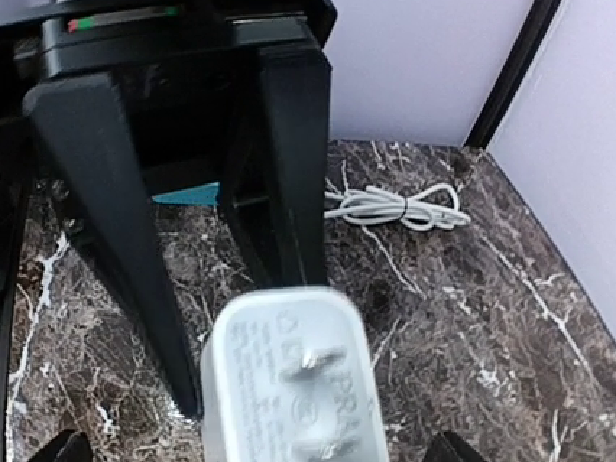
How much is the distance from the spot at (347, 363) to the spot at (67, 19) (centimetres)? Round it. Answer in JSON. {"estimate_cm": 10}
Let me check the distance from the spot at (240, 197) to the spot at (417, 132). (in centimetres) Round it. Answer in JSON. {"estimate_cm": 73}
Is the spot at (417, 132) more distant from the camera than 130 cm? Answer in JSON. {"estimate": false}
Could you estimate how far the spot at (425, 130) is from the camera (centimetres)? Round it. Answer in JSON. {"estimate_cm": 84}
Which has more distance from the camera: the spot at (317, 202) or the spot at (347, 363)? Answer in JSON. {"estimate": "spot at (317, 202)"}
